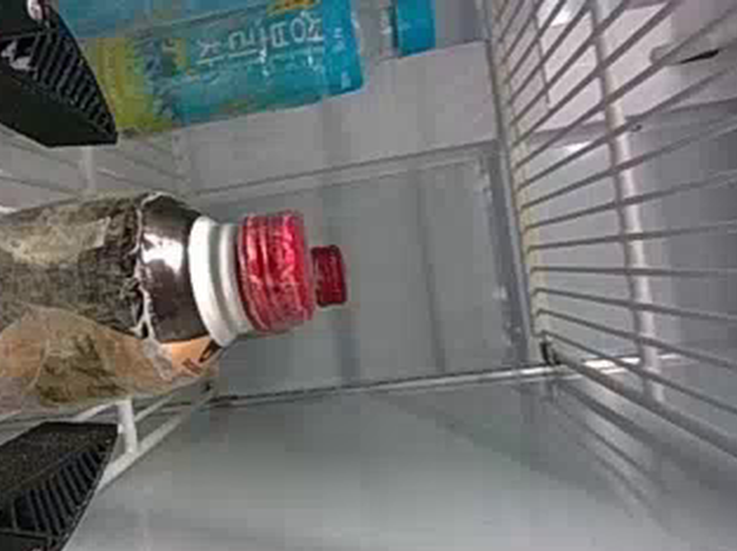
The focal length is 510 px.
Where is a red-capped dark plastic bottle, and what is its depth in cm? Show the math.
Pixel: (76, 304)
Endpoints: (104, 198), (136, 393)
Apparent span = sqrt((136 - 104)^2 + (393 - 198)^2) = 198 px
Actual span: about 6.2 cm
Distance from the camera = focal length * actual span / apparent span = 510 * 6.2 / 198 = 16.0 cm
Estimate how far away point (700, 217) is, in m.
0.412
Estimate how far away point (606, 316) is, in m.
0.416
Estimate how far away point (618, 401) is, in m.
0.309
